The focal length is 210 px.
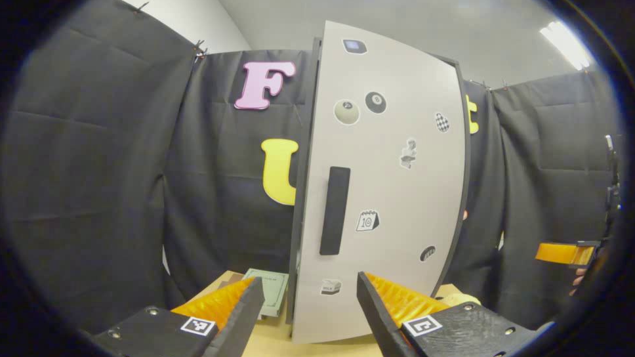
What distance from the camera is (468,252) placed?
34.28 inches

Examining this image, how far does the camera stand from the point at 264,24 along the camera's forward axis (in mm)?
2060

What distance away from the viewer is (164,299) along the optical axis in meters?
0.728

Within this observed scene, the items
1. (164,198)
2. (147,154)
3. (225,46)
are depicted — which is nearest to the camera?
(147,154)

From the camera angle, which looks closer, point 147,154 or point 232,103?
point 147,154

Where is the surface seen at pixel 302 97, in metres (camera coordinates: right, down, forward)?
(-0.074, -0.472, 1.002)

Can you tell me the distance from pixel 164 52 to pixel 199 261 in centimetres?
132.3

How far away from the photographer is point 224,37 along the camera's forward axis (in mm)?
1813

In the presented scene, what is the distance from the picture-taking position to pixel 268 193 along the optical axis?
917 millimetres

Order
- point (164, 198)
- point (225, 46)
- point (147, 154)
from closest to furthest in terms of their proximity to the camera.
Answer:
1. point (147, 154)
2. point (164, 198)
3. point (225, 46)

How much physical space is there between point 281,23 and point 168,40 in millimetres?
2005

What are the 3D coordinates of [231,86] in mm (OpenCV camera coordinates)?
(-471, -574, 981)

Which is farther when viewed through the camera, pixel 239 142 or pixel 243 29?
pixel 243 29

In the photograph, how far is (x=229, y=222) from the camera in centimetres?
91.9

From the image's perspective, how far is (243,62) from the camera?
1007mm

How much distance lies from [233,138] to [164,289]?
1042mm

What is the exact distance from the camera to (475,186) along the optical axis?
0.883 metres

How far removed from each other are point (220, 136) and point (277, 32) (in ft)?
7.911

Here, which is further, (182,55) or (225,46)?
(225,46)

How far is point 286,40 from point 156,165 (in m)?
2.686

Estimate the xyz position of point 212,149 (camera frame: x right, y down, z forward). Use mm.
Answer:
(-519, -162, 934)

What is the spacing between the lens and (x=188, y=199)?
908mm

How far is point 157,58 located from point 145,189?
78.3 cm
